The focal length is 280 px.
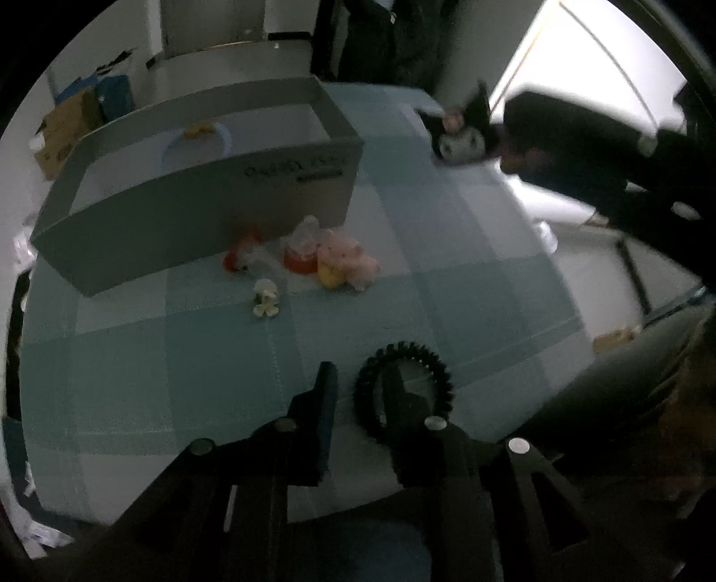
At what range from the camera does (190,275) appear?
134 millimetres

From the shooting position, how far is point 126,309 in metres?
0.117

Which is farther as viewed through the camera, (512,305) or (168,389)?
(512,305)

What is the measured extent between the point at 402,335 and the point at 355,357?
28 millimetres

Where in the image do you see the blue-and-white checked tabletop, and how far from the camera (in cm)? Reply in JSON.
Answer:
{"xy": [470, 251], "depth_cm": 17.9}

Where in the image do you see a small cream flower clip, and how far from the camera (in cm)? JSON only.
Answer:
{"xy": [265, 299], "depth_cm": 13.2}

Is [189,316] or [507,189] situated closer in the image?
[189,316]

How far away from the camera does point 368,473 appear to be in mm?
112

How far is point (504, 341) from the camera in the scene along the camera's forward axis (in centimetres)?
15.5

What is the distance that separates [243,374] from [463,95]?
515 mm

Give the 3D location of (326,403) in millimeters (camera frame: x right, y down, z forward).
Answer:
(-11, 36, 96)

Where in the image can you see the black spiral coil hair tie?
(403,390)

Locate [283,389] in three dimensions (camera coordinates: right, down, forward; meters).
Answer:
(-0.034, 0.039, 0.121)

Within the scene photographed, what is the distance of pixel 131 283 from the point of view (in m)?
0.123

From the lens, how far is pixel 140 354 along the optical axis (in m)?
0.110

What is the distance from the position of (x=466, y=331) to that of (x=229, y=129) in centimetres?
21.2

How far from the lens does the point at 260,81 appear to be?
0.130 m

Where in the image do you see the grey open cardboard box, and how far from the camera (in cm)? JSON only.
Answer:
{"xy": [202, 197], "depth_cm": 10.5}

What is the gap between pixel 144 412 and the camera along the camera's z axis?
0.099 metres

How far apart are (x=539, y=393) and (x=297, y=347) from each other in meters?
0.155

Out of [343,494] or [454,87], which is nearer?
[343,494]
